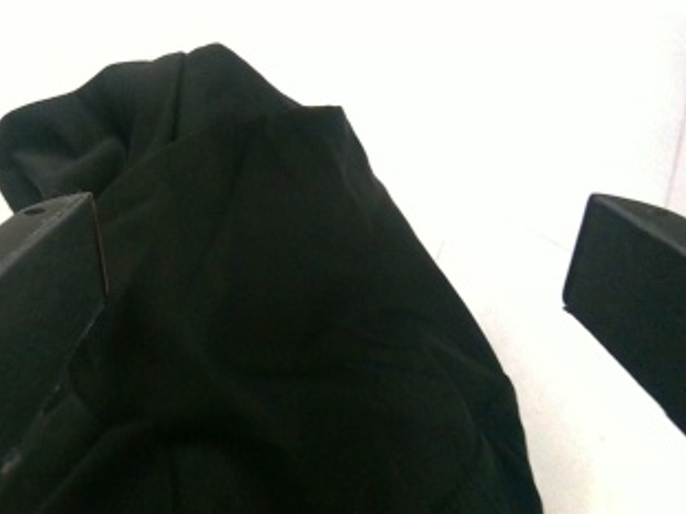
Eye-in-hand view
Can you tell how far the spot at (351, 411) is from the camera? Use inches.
4.3 inches.
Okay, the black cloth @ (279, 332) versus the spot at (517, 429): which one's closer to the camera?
The black cloth @ (279, 332).
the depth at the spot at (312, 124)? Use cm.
16.0 centimetres.
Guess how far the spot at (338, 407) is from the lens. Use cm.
10.7 centimetres.
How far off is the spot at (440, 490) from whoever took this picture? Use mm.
109 millimetres.
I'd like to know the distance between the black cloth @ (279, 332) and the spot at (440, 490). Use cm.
5.1 centimetres.
